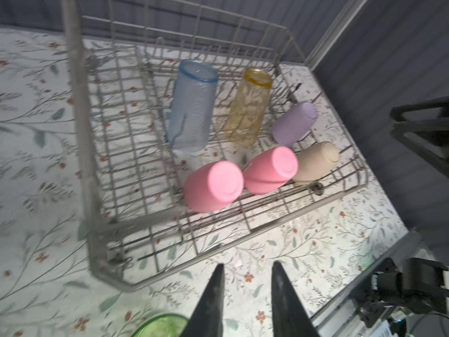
| depth to the beige cup (centimetres) | 43 |
| forward gripper travel left to the lavender tumbler (centimetres) | 40 |
| side offset from the gripper to the beige cup (centimetres; use signs: + is right) | 15 |
| the lavender tumbler offset from gripper (L/R) (centimetres; positive means right) | 12 |
